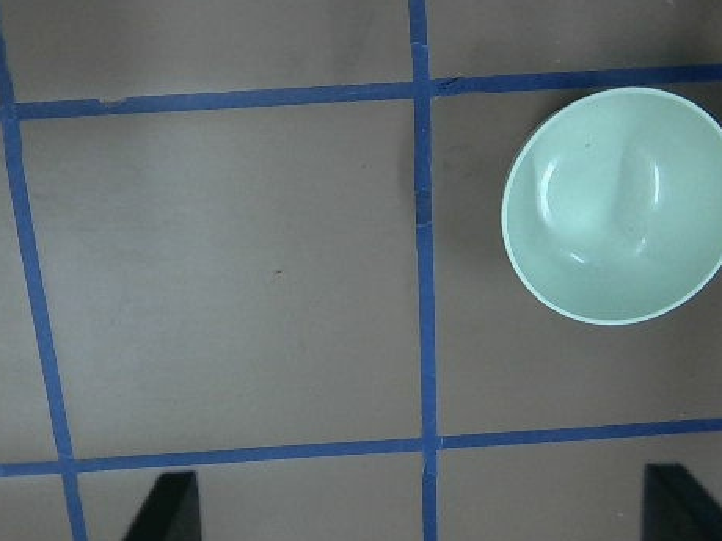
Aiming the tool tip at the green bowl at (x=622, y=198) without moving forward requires 148mm right and 39mm up.
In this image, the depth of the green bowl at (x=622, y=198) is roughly 454mm.
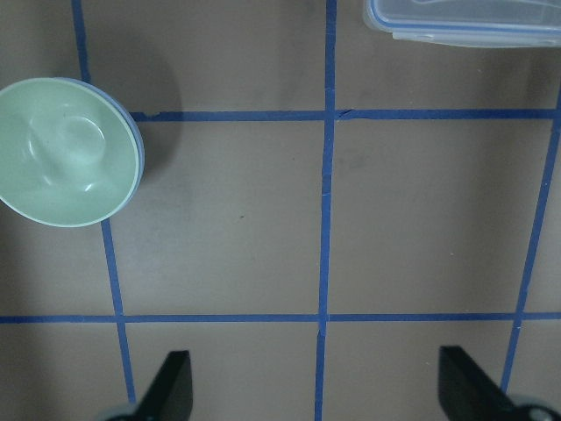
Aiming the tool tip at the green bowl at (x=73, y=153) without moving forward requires 229mm left and 88mm up.
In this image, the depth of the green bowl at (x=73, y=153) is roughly 422mm.
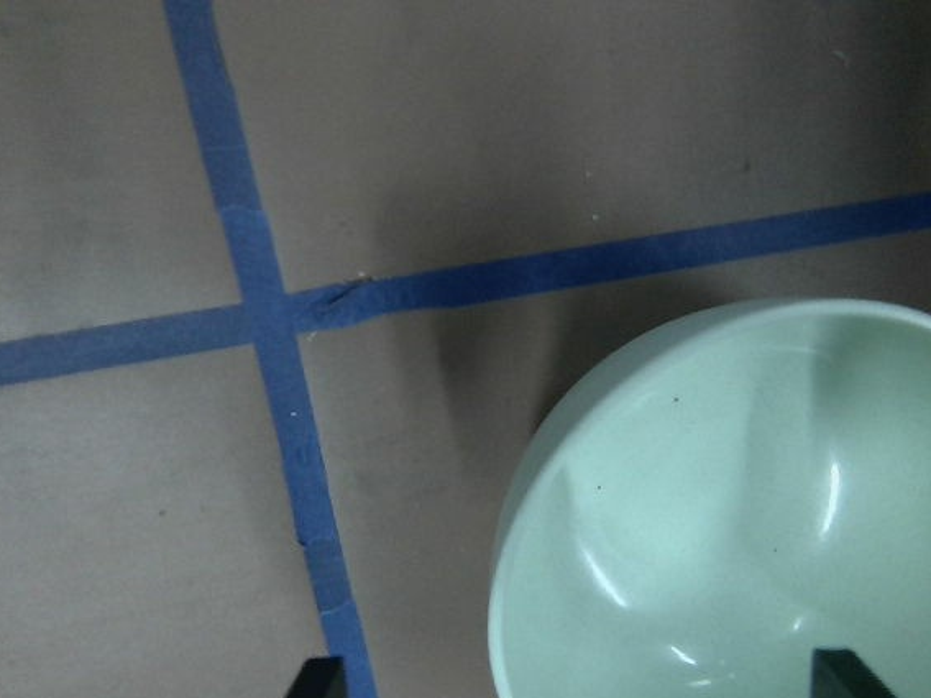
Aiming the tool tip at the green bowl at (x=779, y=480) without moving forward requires 64mm right and 26mm up.
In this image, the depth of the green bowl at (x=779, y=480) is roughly 222mm.
